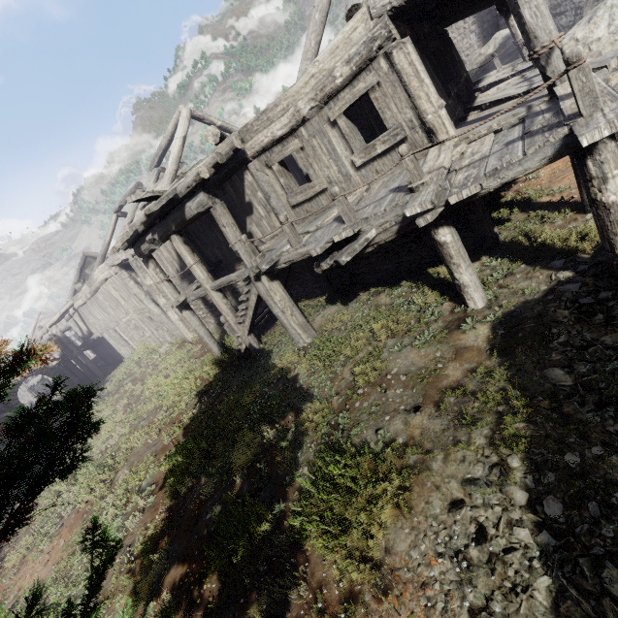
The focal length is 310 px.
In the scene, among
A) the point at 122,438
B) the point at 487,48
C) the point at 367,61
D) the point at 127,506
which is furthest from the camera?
the point at 487,48

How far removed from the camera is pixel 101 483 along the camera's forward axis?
10.1 m

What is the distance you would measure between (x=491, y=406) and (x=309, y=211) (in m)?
7.00

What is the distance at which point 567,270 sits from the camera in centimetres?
559

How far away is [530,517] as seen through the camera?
3311 millimetres

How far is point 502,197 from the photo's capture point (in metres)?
9.07

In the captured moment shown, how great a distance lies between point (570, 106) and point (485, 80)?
11480 millimetres

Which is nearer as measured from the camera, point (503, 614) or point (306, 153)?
point (503, 614)

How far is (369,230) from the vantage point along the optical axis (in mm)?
6137

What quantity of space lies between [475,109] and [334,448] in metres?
9.08

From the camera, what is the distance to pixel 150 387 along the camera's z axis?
1470 centimetres

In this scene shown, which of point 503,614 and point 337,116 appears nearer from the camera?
point 503,614

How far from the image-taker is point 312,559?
437 centimetres

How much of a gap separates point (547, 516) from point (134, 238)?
11.5m

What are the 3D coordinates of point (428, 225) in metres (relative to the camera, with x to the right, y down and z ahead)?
(2.21, -1.54, 5.74)

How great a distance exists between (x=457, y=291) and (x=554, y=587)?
5.05 m

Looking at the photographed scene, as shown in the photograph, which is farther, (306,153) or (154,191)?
(306,153)

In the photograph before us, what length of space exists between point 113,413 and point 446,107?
17729 mm

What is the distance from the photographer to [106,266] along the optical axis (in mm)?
17293

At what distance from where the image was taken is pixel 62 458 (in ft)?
8.39

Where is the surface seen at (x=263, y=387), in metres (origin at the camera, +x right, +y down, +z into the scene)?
(-1.31, 2.26, 8.94)

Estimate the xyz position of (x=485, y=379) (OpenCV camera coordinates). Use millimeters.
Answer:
(2740, 1100, 4818)

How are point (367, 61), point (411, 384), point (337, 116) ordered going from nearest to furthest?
point (411, 384) < point (367, 61) < point (337, 116)
